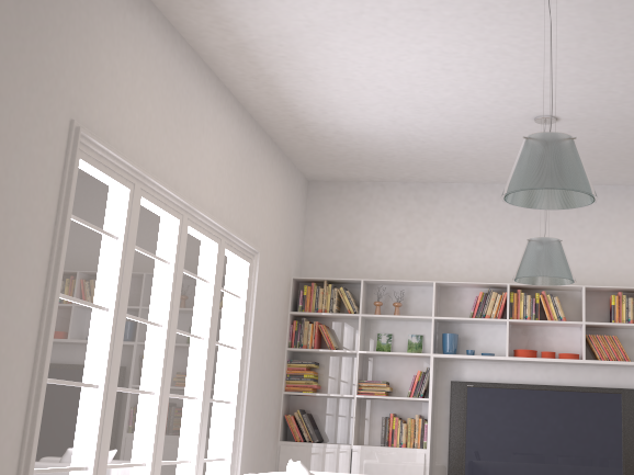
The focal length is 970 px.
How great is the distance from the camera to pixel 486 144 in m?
8.03

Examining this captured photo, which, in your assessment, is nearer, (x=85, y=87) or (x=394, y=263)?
(x=85, y=87)

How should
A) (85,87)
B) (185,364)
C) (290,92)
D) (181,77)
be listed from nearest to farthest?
(85,87) < (181,77) < (185,364) < (290,92)

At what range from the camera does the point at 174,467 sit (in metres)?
6.56

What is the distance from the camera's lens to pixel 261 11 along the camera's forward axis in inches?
225

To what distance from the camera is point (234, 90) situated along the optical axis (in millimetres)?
7178

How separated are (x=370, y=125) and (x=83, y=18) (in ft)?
10.8

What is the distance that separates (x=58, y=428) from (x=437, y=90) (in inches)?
135

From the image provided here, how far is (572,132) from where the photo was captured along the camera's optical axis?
7.54 meters

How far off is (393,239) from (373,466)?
2113 millimetres

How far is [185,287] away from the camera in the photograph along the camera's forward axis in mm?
6608

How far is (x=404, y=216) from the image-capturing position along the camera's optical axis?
9429mm

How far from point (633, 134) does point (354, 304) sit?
302 cm

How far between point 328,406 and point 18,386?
4.95 meters

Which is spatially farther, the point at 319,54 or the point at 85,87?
the point at 319,54

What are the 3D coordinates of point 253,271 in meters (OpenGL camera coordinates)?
(-0.50, -0.27, -7.92)

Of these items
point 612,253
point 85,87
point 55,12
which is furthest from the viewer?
point 612,253

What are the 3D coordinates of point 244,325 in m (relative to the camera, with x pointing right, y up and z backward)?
(-0.56, -0.68, -7.77)

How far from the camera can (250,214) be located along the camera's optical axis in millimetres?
7816

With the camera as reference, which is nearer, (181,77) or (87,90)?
(87,90)

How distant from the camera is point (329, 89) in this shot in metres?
6.99

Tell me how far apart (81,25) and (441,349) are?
5.18 metres

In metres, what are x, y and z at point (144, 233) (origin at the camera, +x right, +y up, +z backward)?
(-1.02, 0.03, -5.89)
